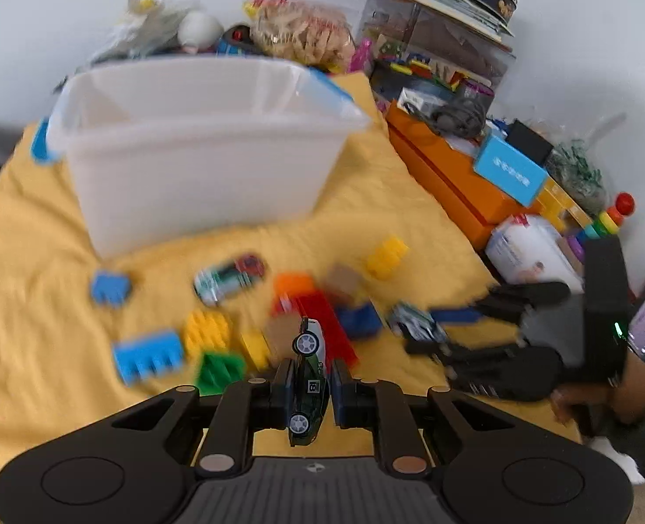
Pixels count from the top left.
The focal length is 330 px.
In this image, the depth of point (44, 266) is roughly 20.2 centimetres.
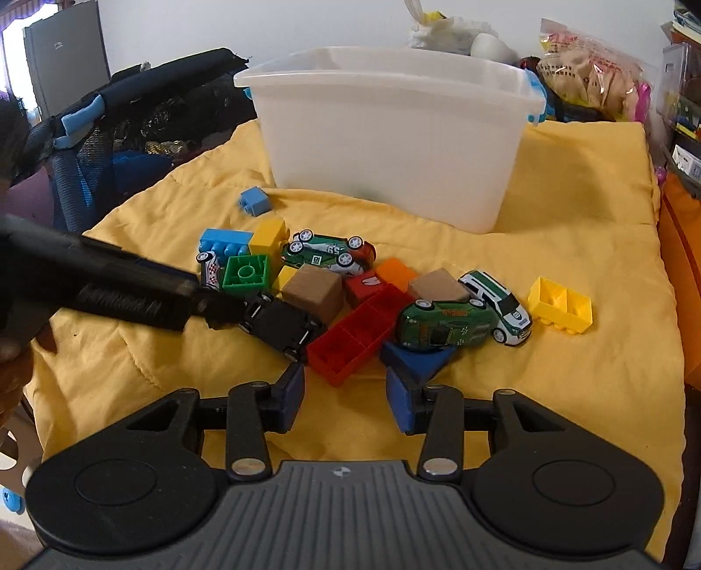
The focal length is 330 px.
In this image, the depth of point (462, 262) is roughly 23.7 centimetres.
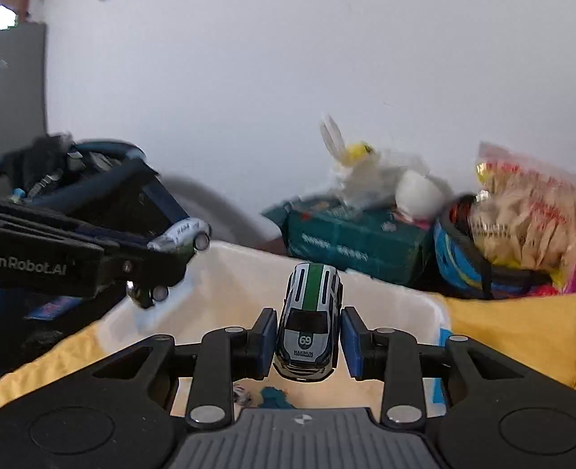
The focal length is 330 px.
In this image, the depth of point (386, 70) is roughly 58.4 centimetres.
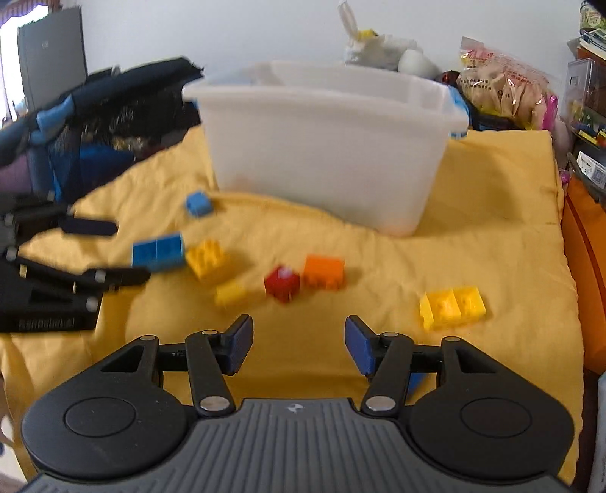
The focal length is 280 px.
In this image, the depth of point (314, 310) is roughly 20.0 centimetres.
